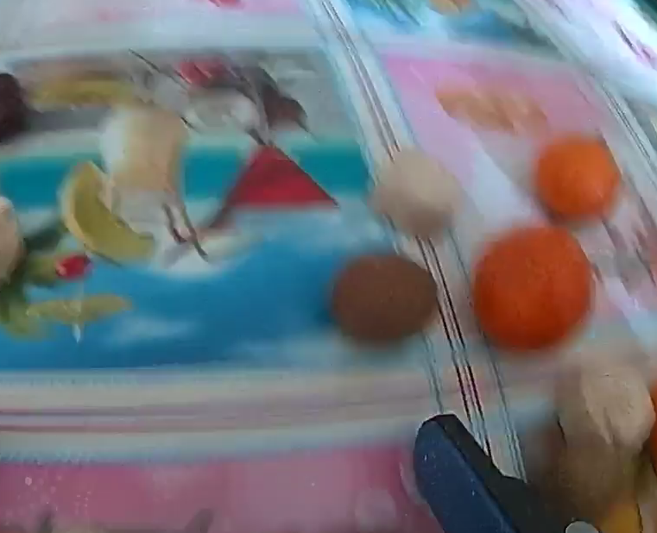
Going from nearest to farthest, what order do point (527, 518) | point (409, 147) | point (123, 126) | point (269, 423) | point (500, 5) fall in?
point (527, 518), point (269, 423), point (123, 126), point (409, 147), point (500, 5)

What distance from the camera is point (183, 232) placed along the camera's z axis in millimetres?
130

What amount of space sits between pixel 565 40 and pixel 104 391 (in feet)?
0.891

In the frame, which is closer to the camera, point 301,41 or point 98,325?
point 98,325

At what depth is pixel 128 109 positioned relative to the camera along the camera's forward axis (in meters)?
0.149

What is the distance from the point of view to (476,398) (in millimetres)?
125

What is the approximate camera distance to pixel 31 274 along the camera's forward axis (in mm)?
114

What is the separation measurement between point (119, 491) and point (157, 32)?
15.5 centimetres

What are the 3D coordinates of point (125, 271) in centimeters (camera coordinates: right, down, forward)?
(-4.8, 0.1, 12.1)

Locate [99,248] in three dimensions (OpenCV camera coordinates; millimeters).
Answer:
(-56, -5, 122)

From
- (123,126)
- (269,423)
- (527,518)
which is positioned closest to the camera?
(527,518)

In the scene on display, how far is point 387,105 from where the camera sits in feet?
0.574

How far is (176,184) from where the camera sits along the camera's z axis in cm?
13.8

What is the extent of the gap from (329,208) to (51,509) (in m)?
0.102

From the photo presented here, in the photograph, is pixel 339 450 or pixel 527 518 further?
pixel 339 450

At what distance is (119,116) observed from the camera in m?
0.147

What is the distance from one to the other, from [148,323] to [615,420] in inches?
4.53

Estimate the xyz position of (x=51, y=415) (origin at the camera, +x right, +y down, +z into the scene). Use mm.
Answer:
(-58, 32, 99)

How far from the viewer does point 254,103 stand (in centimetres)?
16.1

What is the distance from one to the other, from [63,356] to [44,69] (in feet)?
0.350

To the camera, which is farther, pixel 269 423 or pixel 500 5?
pixel 500 5

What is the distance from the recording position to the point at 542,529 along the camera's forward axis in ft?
0.241

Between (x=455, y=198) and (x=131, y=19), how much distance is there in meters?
0.133
